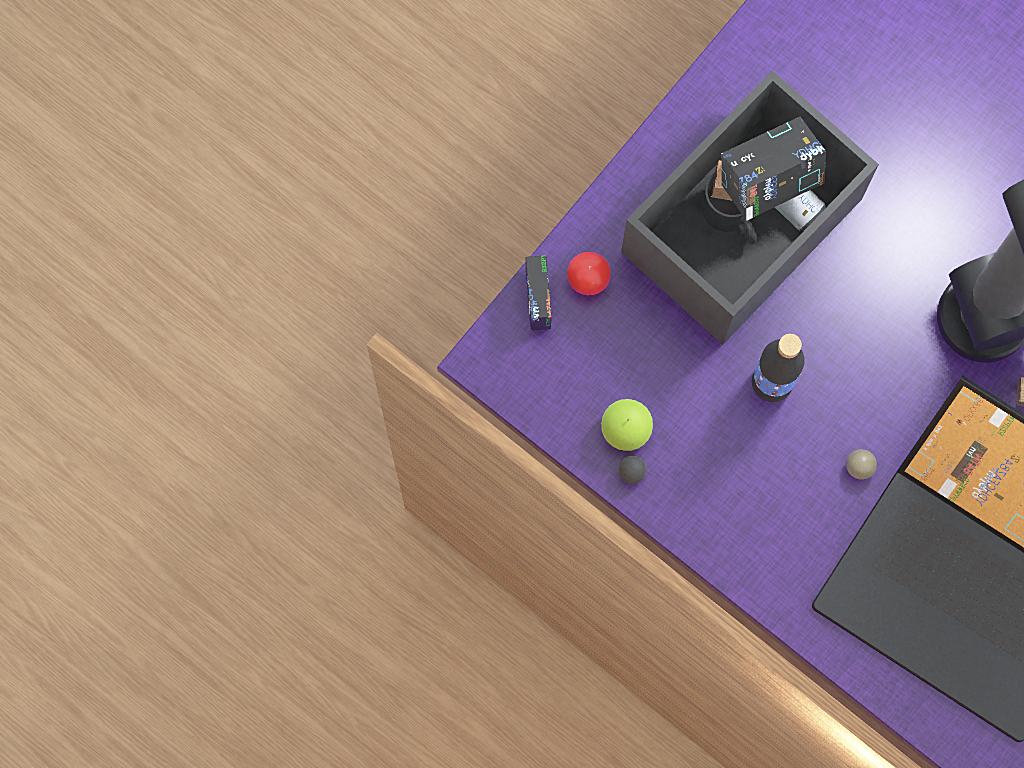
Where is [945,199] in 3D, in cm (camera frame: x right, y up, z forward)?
(63.1, 26.9, 366.8)

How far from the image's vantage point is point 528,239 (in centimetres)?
445.1

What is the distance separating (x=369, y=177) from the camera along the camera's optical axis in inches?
176.16

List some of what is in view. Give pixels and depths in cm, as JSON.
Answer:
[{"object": "ball", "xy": [632, 469], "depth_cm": 354.1}, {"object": "laptop", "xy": [947, 561], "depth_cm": 354.1}]

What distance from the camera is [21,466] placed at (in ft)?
14.307

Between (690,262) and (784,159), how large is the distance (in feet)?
0.821

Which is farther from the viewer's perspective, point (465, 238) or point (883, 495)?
point (465, 238)

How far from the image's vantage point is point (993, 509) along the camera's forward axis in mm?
3523

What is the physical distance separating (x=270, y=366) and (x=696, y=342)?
1.039 meters

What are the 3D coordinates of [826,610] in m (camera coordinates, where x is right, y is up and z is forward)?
(0.440, -0.317, 3.526)

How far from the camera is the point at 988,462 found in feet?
11.410

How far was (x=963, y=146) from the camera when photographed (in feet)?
12.092

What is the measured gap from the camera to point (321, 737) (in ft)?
13.982

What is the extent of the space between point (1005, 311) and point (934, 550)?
0.358 metres

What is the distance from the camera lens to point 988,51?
3.717m

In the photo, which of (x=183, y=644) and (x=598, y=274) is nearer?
(x=598, y=274)

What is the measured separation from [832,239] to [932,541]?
46.2cm
